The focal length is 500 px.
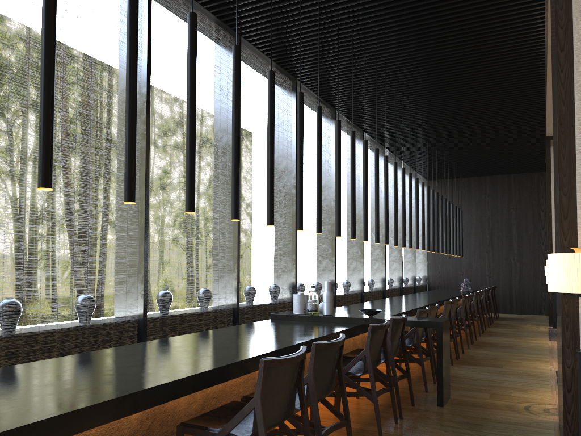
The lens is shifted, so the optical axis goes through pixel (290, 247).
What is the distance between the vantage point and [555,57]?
3103 millimetres

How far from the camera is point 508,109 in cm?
851

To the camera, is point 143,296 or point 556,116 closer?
point 556,116

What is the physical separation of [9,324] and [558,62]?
3875 mm

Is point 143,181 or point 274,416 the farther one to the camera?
point 143,181

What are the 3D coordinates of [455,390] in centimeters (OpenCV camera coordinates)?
(169, 146, 514)

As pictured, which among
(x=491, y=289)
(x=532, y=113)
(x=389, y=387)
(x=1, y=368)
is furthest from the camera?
(x=491, y=289)

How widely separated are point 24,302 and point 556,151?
18.1m

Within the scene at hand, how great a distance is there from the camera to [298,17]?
5.39 meters

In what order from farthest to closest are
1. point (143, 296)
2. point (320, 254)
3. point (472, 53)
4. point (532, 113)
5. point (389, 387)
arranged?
point (532, 113), point (320, 254), point (472, 53), point (143, 296), point (389, 387)

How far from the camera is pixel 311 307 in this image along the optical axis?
5.18 metres

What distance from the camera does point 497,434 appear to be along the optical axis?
3.77 metres

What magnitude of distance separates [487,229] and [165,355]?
42.9 feet

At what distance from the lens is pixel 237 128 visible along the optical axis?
3.59 meters

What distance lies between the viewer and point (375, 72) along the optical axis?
6.91 meters

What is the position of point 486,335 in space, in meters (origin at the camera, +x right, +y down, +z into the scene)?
(3.70, 1.65, 9.49)

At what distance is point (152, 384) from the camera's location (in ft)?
7.56

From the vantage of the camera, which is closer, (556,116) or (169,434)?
(169,434)

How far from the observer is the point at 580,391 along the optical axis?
2671 mm

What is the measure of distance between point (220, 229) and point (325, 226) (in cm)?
275

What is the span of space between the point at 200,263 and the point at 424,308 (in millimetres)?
20139

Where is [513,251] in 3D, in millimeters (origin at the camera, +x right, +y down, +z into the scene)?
(6254, 96, 14070)

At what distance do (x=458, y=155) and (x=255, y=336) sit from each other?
9.49m
